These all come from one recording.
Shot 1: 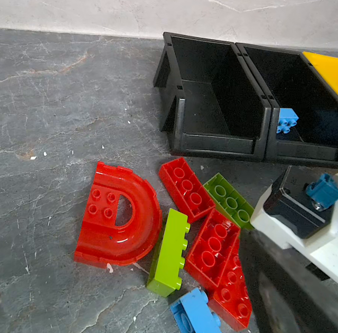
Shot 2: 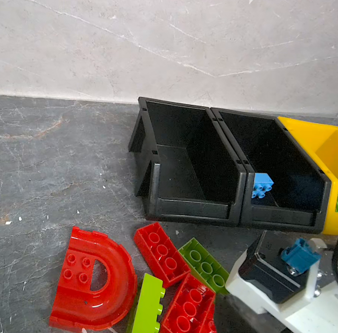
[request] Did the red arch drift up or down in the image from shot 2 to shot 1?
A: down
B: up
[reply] B
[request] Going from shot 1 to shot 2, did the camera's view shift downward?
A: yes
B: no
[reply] B
